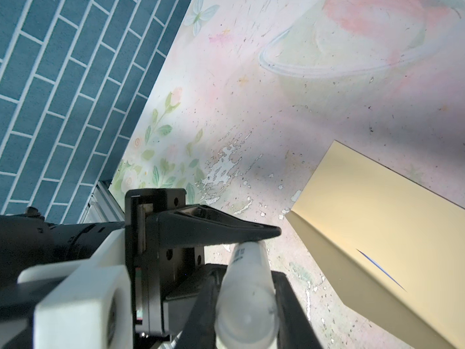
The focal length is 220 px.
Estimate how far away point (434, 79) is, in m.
0.26
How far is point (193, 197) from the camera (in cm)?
43.0
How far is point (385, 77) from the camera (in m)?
0.29
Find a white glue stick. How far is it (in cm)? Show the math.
Position in the image: (248, 322)
Edge pixels: (218, 295), (274, 295)
Apparent size = 274 - 218 = 56 px
Physical size ≈ 2.1 cm
Distance from the camera = focal length · physical size / apparent size = 220 · 2.1 / 56 = 8.2 cm
